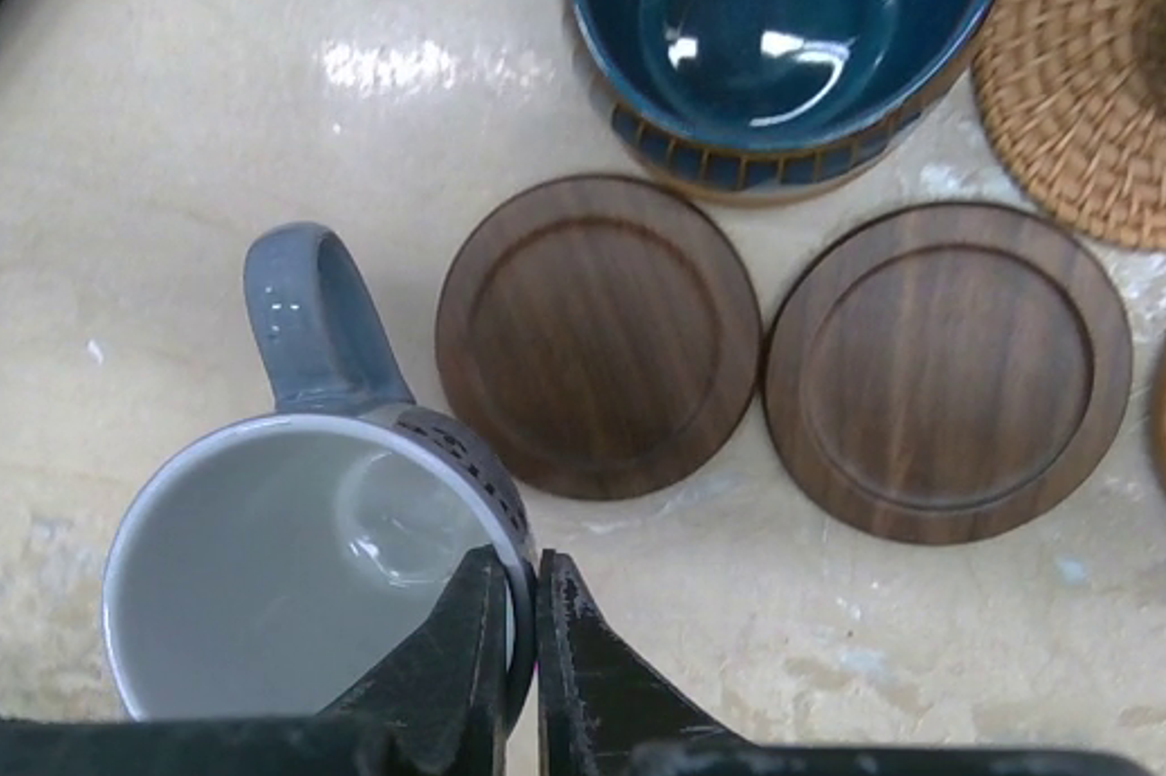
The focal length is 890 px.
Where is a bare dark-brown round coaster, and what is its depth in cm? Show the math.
Location: (597, 320)
Edge pixels: (489, 219), (714, 453)
Span in the image = sqrt((714 - 489)^2 + (453 - 219)^2) = 325 px
True span ≈ 8.8 cm
Depth = focal length * true span / span in the image = 890 * 8.8 / 325 = 24.1 cm
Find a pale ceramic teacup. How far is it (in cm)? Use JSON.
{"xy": [302, 534], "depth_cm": 17.0}
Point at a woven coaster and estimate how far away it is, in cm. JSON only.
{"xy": [1133, 174], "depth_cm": 20.6}
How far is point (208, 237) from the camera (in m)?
0.263
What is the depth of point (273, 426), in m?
0.126
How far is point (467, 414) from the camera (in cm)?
25.5
